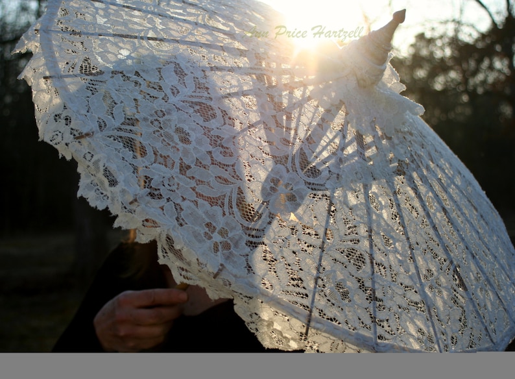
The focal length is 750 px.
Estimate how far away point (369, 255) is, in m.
0.84
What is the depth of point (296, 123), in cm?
85.9
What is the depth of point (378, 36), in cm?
88.2
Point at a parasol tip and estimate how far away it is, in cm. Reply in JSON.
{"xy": [375, 50], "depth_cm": 88.3}
